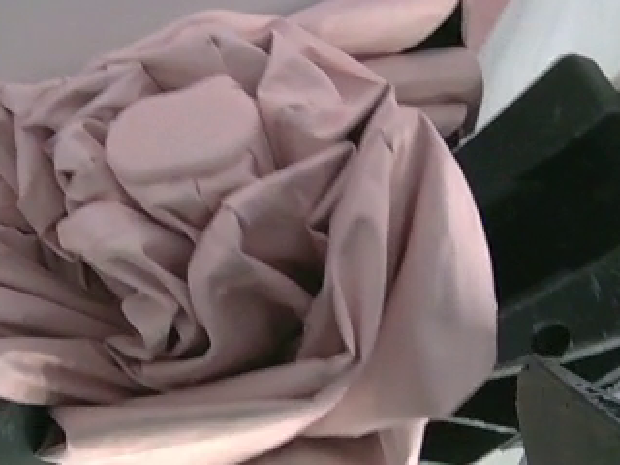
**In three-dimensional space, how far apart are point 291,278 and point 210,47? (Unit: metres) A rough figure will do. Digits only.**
0.04

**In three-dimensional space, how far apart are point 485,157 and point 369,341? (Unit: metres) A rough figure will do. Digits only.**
0.10

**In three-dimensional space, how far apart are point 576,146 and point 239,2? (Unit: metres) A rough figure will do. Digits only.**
0.09

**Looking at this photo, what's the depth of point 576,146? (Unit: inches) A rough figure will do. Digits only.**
8

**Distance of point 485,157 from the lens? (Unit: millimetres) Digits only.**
203

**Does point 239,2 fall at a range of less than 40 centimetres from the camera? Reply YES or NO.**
YES

